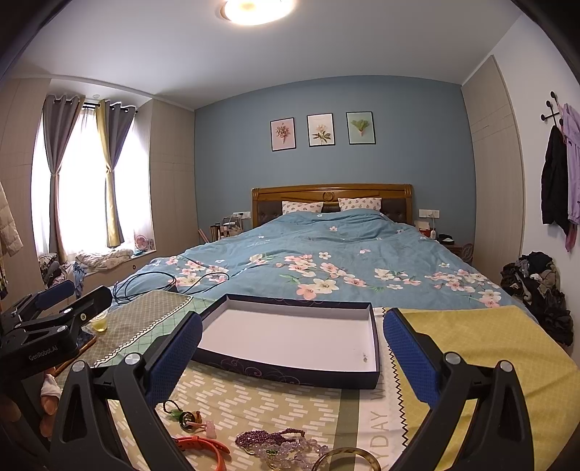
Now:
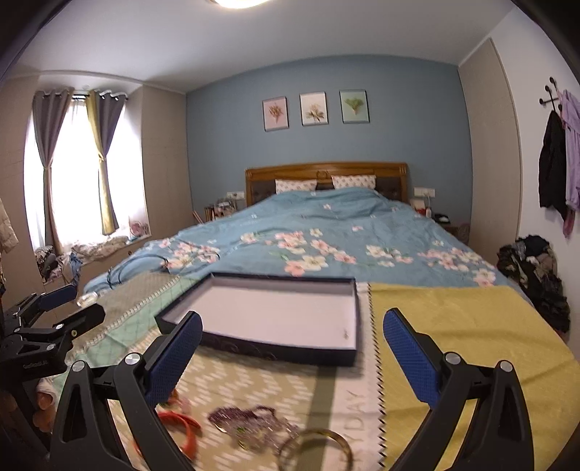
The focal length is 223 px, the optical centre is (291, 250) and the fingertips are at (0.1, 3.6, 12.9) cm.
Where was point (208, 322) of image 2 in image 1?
[225, 345]
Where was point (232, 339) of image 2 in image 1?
[253, 363]
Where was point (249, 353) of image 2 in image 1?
[272, 378]
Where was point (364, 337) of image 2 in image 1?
[383, 361]
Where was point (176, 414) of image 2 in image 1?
[202, 439]
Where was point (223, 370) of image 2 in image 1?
[246, 394]
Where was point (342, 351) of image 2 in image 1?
[363, 374]
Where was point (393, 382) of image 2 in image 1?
[409, 399]
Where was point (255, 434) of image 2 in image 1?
[285, 455]
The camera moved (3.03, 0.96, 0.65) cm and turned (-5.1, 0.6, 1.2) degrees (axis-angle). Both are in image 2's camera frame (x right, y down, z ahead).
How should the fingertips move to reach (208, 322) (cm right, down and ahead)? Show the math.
Same point in image 1: (225, 345)
Lens distortion: too large to triangulate
Estimated depth: about 33.8 cm
Right of the camera: about -13.6 cm
Down from the camera: about 11.8 cm
From the fingertips = (right, down, depth) - fingertips = (-13.6, 11.8, 33.8) - (0.1, 3.6, 12.9) = (-13.7, 8.2, 20.9) cm
Is that point where the fingertips would close? no
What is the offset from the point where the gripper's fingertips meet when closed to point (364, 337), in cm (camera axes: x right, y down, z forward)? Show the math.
Same point in image 1: (383, 361)
Lens distortion: too large to triangulate
Estimated depth: about 28.4 cm
Right of the camera: about 10.3 cm
Down from the camera: about 12.2 cm
From the fingertips = (right, down, depth) - fingertips = (10.3, 12.2, 28.4) - (0.1, 3.6, 12.9) = (10.2, 8.6, 15.5) cm
Is that point where the fingertips would close? no
